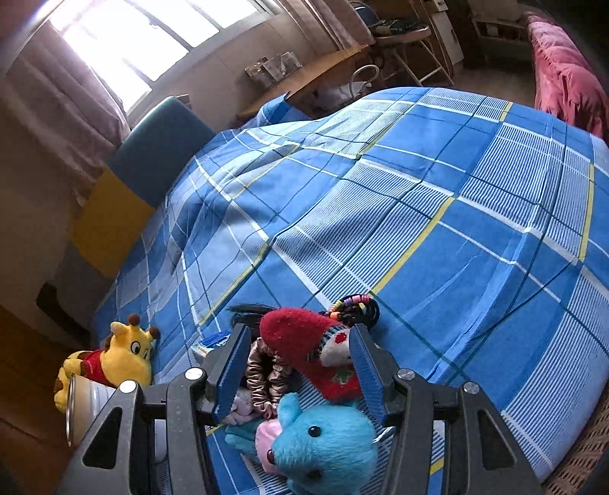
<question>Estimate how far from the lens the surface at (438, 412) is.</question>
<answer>6.0cm</answer>
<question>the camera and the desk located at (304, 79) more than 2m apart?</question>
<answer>Nope</answer>
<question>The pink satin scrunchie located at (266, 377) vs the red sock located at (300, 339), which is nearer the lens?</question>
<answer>The red sock</answer>
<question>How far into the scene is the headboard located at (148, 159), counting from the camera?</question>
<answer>68.4cm</answer>
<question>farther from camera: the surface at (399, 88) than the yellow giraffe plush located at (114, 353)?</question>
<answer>Yep</answer>
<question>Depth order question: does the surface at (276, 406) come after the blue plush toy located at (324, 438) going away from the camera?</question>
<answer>Yep</answer>
